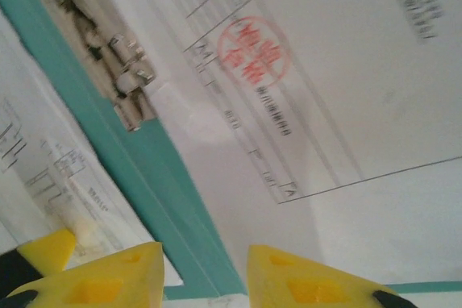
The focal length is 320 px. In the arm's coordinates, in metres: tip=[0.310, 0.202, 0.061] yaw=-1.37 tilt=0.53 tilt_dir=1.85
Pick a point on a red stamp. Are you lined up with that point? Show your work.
Red stamp: at (254, 49)
Spot straight below the gripper: (266, 177)
Error right in the picture ≈ -0.008 m
Error up in the picture ≈ 0.052 m
Picture right, in the arm's axes = (cos(yaw), sin(yaw)) = (cos(-1.37), sin(-1.37)) = (0.199, -0.980)
Picture up, in the arm's axes = (-sin(yaw), cos(yaw)) = (0.980, 0.199)
Move = error right × picture right + error up × picture up = -0.008 × (0.199, -0.980) + 0.052 × (0.980, 0.199) = (0.049, 0.018) m
New position = tip + move = (0.310, 0.202) + (0.049, 0.018) = (0.359, 0.220) m
Length of the move = √(0.049² + 0.018²) = 0.052 m
Lined up (within 0.02 m)? 0.052 ≥ 0.02, so no
